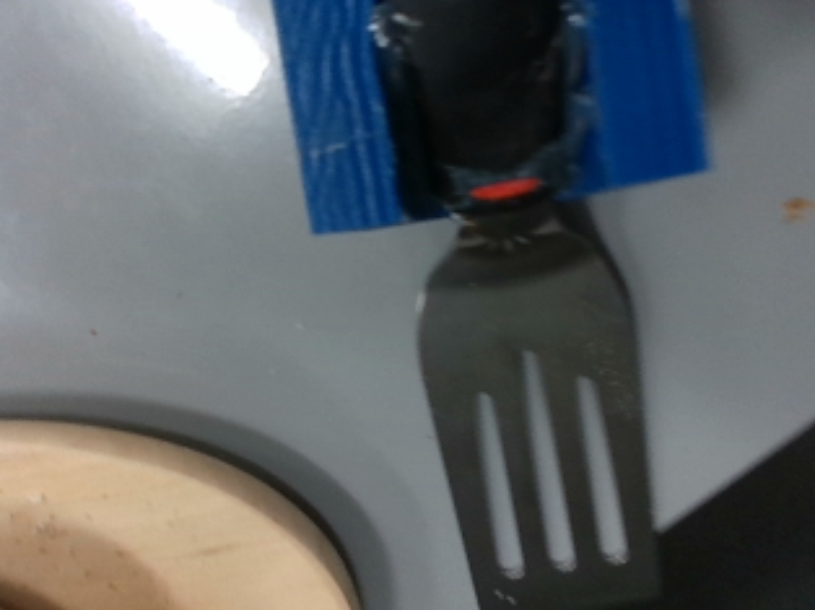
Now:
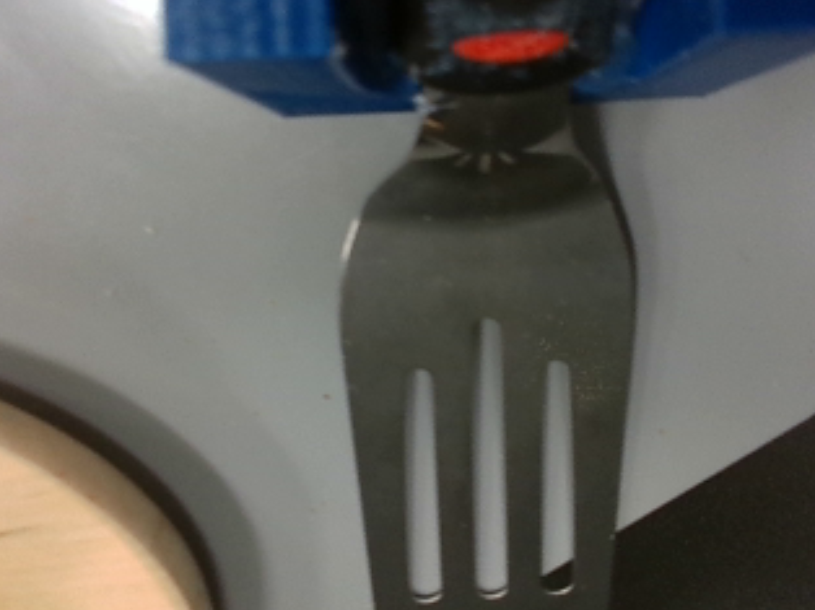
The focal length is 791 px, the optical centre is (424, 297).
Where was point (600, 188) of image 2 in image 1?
[592, 251]
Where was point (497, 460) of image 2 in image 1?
[550, 457]
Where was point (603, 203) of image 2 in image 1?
[596, 261]
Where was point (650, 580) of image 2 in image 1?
[688, 543]
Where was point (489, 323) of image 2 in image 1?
[528, 353]
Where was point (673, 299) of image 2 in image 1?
[664, 321]
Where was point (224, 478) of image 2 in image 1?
[350, 491]
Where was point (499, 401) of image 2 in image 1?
[545, 411]
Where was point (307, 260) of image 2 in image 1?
[393, 324]
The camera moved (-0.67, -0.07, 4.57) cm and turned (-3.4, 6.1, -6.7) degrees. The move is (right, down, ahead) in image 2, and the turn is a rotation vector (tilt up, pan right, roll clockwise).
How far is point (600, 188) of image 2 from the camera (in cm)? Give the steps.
Match in image 1: (592, 251)
Lens distortion: small
Without the rotation = (592, 251) rotated by (3.4, -6.1, 6.7) degrees = (513, 220)
Shift in x = 513 − 600 = -87 px
Pixels from centre = 513 − 424 = 89 px
Depth = (focal length × move right − pixels from centre × move ahead) ÷ shift = (791 × (-0.67) − 89 × 4.57) ÷ (-87) = (-529.97 − 406.73) ÷ (-87) = -936.7 ÷ (-87) = 10.8 cm
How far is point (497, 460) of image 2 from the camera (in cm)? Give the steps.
Match in image 1: (550, 457)
Lens distortion: small
Without the rotation = (550, 457) rotated by (3.4, -6.1, 6.7) degrees = (448, 416)
Shift in x = 448 − 497 = -49 px
Pixels from centre = 448 − 424 = 24 px
Depth = (focal length × move right − pixels from centre × move ahead) ÷ shift = (791 × (-0.67) − 24 × 4.57) ÷ (-49) = (-529.97 − 109.68) ÷ (-49) = -639.65 ÷ (-49) = 13.1 cm
